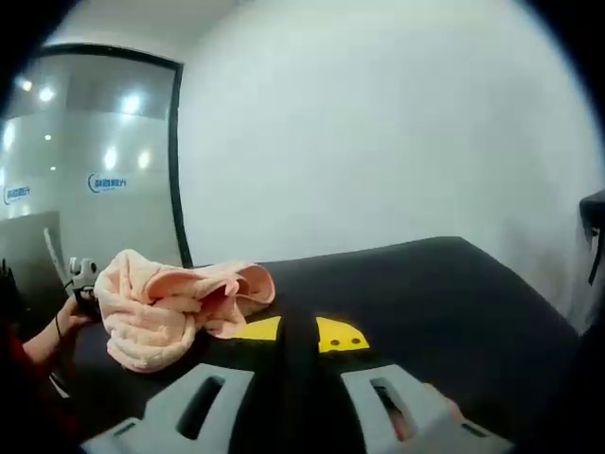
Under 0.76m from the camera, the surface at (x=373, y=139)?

Yes

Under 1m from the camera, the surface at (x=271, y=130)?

Yes

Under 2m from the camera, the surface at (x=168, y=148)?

Yes

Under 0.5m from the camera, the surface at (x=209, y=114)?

No

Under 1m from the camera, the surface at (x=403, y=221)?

Yes

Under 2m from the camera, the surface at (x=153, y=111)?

Yes

